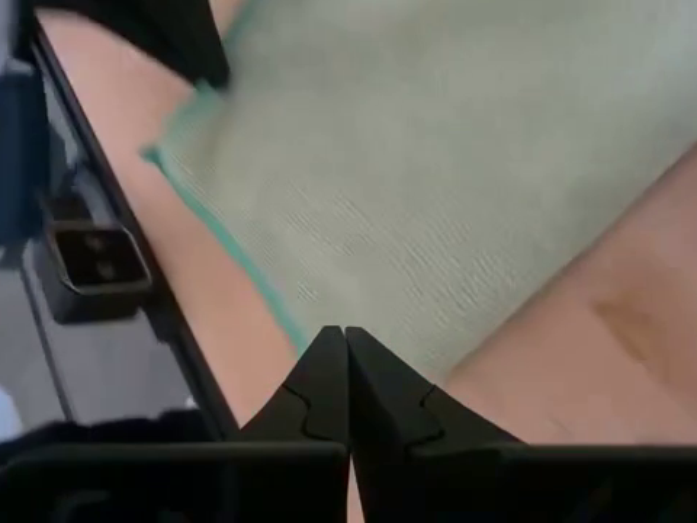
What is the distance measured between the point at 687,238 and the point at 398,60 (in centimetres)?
10.9

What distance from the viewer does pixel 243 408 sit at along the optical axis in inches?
8.62

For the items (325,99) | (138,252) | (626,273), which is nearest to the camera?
(626,273)

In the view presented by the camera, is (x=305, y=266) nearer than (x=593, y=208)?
No

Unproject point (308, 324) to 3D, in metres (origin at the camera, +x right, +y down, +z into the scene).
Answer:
(-0.017, 0.027, 0.202)

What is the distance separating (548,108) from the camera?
0.523 feet

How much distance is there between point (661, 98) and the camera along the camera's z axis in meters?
0.140

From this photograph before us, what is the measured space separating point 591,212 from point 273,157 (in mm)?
126

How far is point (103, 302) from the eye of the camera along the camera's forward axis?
219 mm

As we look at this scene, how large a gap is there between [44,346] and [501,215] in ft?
6.678

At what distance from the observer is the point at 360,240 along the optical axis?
19.2 cm

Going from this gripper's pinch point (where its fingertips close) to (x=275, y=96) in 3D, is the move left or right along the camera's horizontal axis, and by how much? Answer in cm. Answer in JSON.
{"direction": "left", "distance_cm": 3.4}

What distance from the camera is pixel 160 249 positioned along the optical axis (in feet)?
0.833

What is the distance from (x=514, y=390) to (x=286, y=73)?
156mm

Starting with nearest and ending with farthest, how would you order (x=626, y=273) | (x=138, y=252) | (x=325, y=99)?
(x=626, y=273) → (x=325, y=99) → (x=138, y=252)

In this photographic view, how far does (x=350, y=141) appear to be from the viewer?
7.46 inches

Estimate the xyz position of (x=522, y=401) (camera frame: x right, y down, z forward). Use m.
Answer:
(0.058, 0.047, 0.164)

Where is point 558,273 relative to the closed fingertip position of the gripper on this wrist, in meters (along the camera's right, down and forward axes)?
(0.067, -0.015, 0.050)

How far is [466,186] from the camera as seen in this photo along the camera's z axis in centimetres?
17.3

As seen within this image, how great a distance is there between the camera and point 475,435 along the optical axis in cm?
6.3

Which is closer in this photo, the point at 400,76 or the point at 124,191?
the point at 400,76

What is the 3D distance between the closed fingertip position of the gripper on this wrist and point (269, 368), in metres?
0.112

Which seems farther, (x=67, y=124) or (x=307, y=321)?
(x=67, y=124)

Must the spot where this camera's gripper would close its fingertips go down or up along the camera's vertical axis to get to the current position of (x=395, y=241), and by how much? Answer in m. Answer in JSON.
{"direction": "up", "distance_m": 0.027}

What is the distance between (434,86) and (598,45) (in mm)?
51

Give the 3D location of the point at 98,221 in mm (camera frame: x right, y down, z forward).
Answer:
(-145, -23, 262)

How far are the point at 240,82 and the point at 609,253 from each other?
0.170 metres
